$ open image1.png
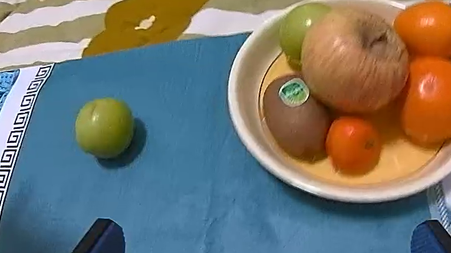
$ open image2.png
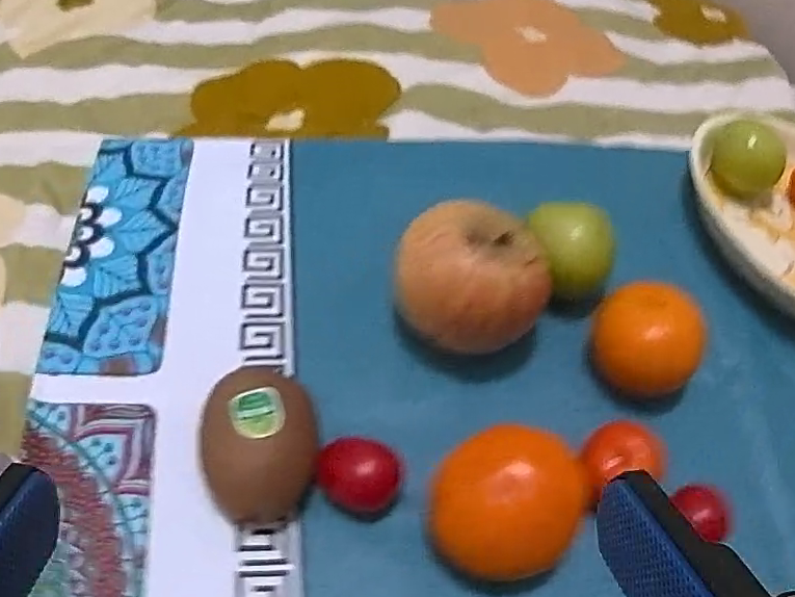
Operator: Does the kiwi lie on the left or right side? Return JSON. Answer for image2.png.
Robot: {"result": "left"}
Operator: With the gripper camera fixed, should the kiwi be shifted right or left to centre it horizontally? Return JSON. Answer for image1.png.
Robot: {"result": "left"}
